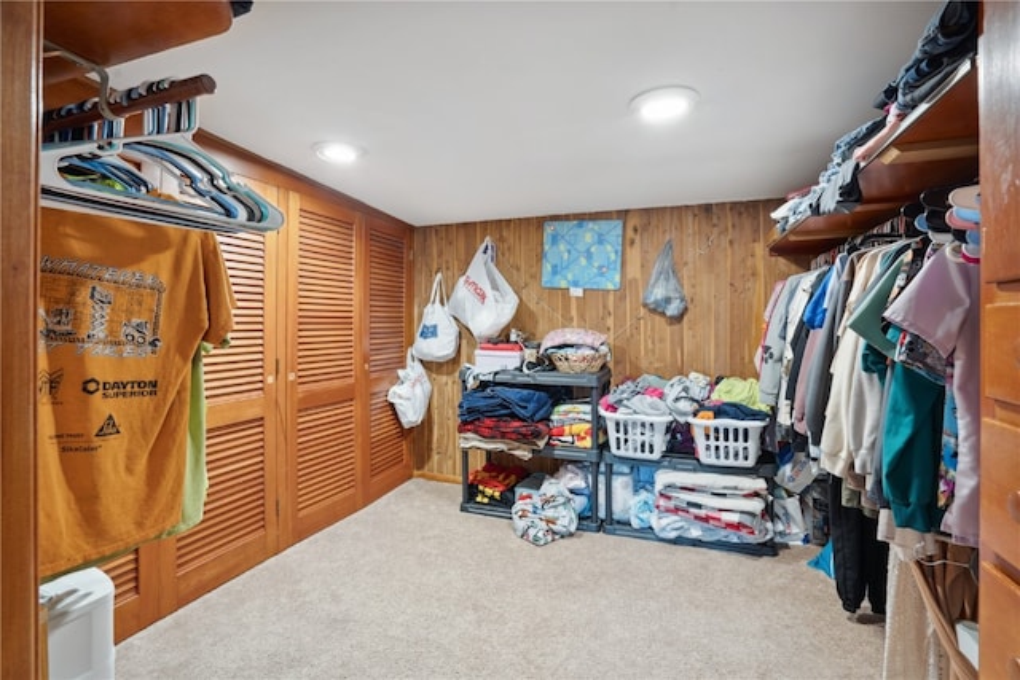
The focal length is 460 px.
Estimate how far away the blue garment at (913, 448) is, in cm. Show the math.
Opposite edges: (915, 370), (909, 529)
True span: about 34.5 cm
Span in pixels = sqrt((915 - 909)^2 + (529 - 370)^2) = 159 px
Depth = focal length * true span / span in pixels = 460 * 34.5 / 159 = 99.8 cm
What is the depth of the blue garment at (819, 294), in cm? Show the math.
Opposite edges: (830, 266), (819, 328)
True span: about 23.3 cm
Span in pixels = sqrt((830 - 819)^2 + (328 - 266)^2) = 63 px
Depth = focal length * true span / span in pixels = 460 * 23.3 / 63 = 170.1 cm
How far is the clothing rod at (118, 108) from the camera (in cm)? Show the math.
Opposite edges: (42, 125), (214, 79)
True span: about 30.7 cm
Span in pixels = sqrt((214 - 42)^2 + (125 - 79)^2) = 178 px
Depth = focal length * true span / span in pixels = 460 * 30.7 / 178 = 79.3 cm
